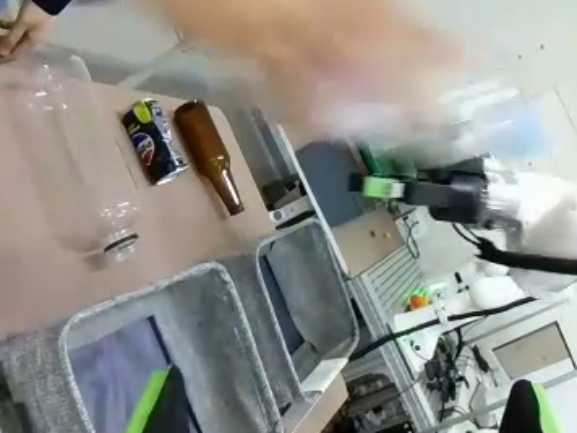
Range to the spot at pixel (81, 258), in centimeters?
60 cm
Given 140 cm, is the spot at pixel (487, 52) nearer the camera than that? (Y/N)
N
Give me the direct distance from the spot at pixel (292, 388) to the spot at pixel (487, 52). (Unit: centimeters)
262 cm
